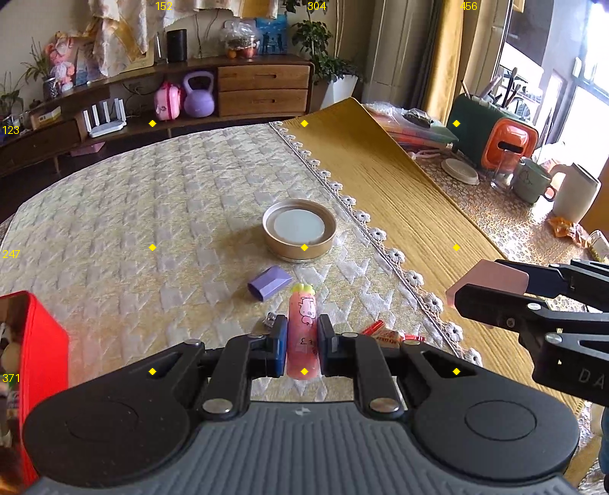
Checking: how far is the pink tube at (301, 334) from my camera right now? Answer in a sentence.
The camera is 0.131 metres from the pink tube at (301, 334).
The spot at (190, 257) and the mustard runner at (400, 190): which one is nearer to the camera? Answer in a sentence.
The spot at (190, 257) is closest.
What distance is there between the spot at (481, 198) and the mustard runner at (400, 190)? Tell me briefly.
About 0.176 metres.
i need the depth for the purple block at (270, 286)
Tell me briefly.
0.241 metres from the camera.
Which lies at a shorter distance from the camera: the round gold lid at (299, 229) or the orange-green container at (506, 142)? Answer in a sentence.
It's the round gold lid.
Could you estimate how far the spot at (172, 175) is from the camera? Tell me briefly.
Roughly 0.376 metres.
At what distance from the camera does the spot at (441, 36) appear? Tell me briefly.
About 1.023 metres from the camera.
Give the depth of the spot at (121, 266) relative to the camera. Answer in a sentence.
It's 0.256 metres away.
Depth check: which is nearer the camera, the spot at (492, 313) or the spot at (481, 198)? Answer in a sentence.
I'd say the spot at (492, 313).
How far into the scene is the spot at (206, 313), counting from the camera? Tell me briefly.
Looks like 0.232 metres.
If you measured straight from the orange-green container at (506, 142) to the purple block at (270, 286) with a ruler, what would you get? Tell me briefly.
0.551 metres or so.
